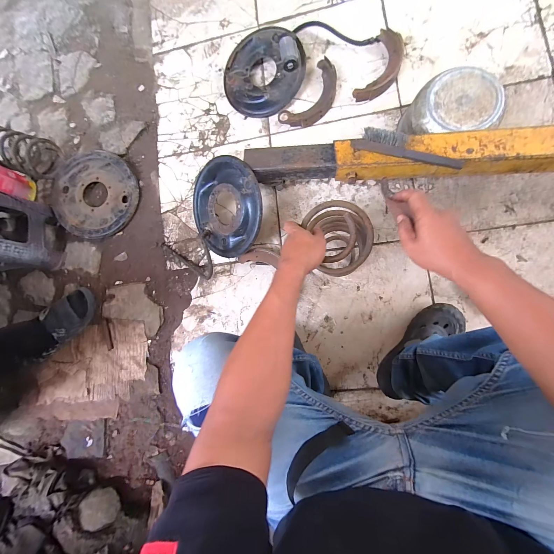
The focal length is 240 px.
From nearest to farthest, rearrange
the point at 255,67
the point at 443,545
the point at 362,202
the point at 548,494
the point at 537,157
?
the point at 443,545 → the point at 548,494 → the point at 537,157 → the point at 362,202 → the point at 255,67

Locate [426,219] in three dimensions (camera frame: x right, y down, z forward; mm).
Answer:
(193, -75, 317)

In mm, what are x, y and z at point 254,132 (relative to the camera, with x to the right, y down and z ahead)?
(-75, -476, 804)

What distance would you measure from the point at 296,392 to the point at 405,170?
1.811 ft

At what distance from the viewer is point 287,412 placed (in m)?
0.330

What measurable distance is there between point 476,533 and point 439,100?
789mm

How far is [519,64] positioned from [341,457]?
3.545ft

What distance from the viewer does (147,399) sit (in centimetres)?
76.1

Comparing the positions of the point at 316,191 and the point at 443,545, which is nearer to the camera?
the point at 443,545

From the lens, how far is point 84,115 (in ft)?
2.979

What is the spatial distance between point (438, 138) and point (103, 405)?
1183 millimetres

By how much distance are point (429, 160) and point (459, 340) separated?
383 millimetres

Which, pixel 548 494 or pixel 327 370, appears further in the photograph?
pixel 327 370

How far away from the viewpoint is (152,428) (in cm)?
73.9

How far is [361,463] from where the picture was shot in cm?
33.0

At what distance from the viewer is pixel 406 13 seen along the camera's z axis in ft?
2.448

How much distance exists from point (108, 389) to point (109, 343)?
0.468ft

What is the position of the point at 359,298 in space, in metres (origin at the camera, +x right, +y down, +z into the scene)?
(0.238, 0.063, 0.708)

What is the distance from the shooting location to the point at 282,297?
320 mm

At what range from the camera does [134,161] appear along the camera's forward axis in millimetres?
855

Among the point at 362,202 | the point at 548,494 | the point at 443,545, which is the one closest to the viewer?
the point at 443,545

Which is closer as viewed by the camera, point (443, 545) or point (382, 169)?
point (443, 545)

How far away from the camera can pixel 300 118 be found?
0.749 meters
